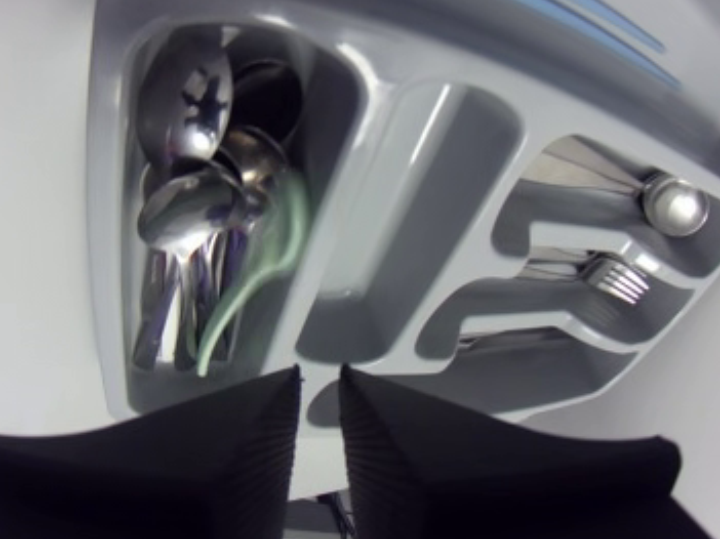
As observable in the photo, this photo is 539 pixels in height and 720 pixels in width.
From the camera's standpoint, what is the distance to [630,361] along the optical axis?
312 mm

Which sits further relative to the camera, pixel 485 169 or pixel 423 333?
pixel 423 333

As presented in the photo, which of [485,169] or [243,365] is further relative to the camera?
[243,365]

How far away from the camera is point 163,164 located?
0.12 m

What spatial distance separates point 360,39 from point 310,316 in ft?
0.41

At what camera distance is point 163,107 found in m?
0.12

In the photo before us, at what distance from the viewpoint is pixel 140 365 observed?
20.1 centimetres

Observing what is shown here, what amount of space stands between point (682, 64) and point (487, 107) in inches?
5.94

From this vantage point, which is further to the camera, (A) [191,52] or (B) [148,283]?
(B) [148,283]

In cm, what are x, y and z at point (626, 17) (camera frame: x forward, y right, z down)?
(15.6, 11.8, -10.7)

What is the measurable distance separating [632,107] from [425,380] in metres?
0.19

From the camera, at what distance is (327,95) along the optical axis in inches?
4.82

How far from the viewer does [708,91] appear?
206 millimetres

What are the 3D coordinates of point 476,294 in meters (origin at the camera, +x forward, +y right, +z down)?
(0.246, 0.063, 0.013)

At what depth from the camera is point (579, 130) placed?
0.430 ft

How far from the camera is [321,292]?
203 mm

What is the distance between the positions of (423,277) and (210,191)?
0.281 feet
